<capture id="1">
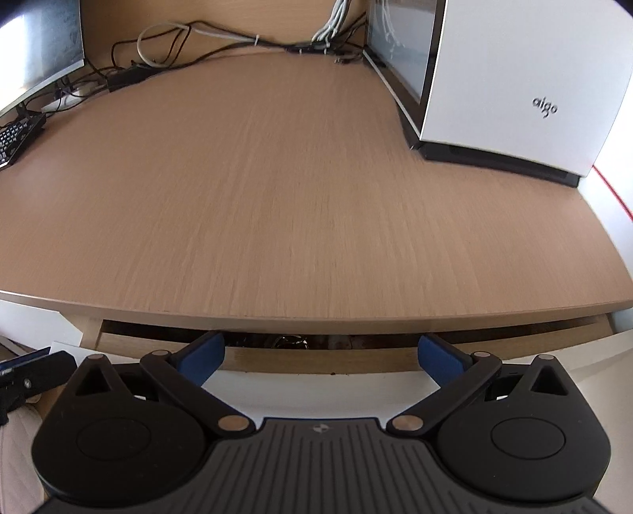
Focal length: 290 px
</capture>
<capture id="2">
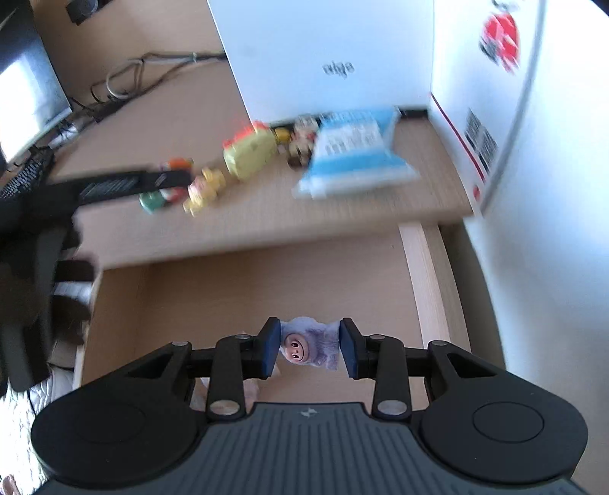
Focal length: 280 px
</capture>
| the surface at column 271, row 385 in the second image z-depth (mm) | 297 |
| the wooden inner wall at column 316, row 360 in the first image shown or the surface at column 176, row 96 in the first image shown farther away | surface at column 176, row 96 in the first image shown |
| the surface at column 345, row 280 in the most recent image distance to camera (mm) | 338 |
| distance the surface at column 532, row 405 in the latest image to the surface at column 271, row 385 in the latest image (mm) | 289 |
